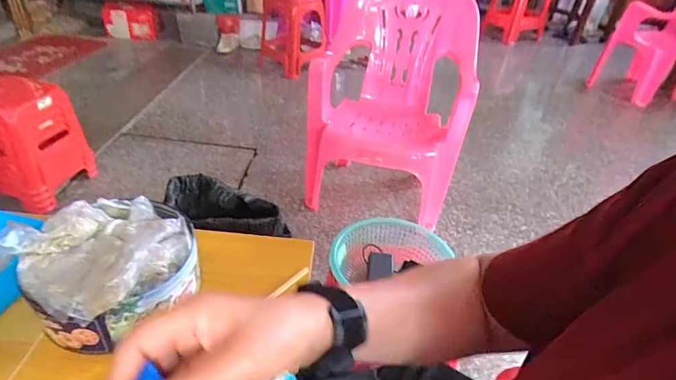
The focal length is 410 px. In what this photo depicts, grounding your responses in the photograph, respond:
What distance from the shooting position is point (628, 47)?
215.7 cm

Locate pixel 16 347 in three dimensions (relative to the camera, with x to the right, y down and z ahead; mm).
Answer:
(-352, 173, 429)

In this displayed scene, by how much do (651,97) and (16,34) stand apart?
3.248 metres

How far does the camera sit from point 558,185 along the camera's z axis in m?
1.615

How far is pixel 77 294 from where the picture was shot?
1.267ft

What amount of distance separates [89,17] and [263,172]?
1510mm

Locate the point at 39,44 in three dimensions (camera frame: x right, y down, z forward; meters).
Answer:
(-1.404, -0.683, 1.885)

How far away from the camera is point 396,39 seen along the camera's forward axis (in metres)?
1.442

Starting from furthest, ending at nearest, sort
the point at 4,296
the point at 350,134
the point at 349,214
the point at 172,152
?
1. the point at 172,152
2. the point at 349,214
3. the point at 350,134
4. the point at 4,296

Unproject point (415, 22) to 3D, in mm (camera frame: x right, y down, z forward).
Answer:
(249, -545, 1387)

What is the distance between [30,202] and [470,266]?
4.387ft

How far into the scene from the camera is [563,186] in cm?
160.4

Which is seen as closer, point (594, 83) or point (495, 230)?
point (495, 230)

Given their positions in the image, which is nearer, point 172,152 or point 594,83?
point 172,152

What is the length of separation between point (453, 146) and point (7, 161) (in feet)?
4.235

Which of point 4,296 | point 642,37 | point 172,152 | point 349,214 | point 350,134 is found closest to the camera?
point 4,296

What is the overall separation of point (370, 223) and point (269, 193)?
650mm

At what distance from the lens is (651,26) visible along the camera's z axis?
7.005 ft

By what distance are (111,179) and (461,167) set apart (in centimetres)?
128.4

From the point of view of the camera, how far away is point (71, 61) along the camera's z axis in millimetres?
1972

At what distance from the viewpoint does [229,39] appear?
2214 millimetres

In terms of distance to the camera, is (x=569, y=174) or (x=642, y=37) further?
(x=642, y=37)

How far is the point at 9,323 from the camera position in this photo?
0.448 m
